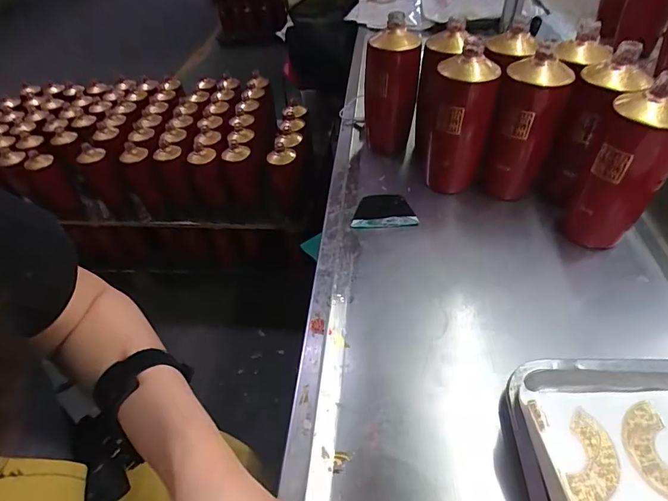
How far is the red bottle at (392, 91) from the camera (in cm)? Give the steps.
Edge pixels: (398, 10), (383, 154)
Actual span ≈ 24.0 cm
Span in pixels = √((398 − 383)² + (154 − 10)²) = 145 px
Focal length ≈ 410 px
Depth = focal length × actual span ÷ span in pixels = 410 × 24.0 ÷ 145 = 67.9 cm
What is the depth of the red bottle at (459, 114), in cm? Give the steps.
Edge pixels: (474, 35), (448, 194)
Actual span ≈ 23.4 cm
Span in pixels = √((474 − 448)² + (194 − 35)²) = 161 px
Depth = focal length × actual span ÷ span in pixels = 410 × 23.4 ÷ 161 = 59.6 cm
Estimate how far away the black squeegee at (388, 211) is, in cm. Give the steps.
Edge pixels: (350, 224), (419, 221)
Actual span ≈ 9.8 cm
Span in pixels = √((419 − 350)² + (224 − 221)²) = 69 px
Depth = focal length × actual span ÷ span in pixels = 410 × 9.8 ÷ 69 = 58.2 cm
